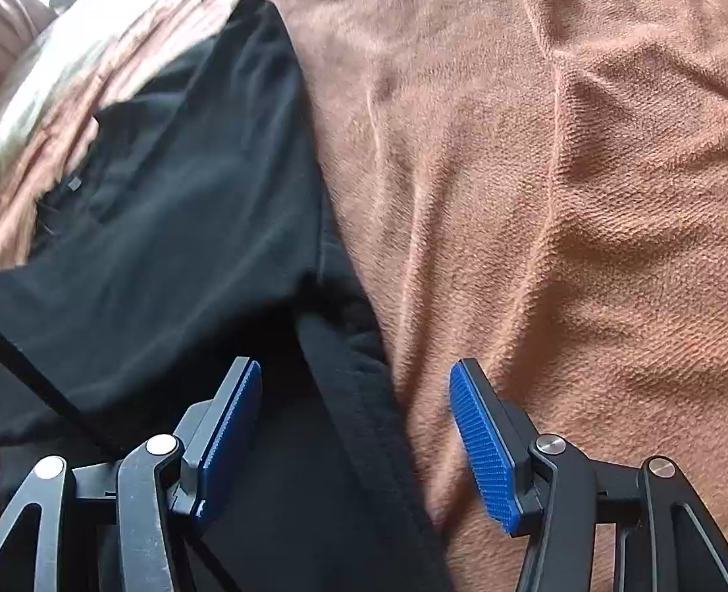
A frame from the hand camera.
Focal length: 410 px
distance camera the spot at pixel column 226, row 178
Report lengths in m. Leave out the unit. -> 0.227
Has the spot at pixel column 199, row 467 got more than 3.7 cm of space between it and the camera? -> yep
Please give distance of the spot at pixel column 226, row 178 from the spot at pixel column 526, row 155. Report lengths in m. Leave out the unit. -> 0.164
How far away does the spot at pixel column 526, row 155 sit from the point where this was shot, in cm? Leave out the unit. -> 15.1
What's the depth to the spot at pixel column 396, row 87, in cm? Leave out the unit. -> 19.2
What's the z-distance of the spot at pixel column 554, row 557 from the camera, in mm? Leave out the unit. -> 48
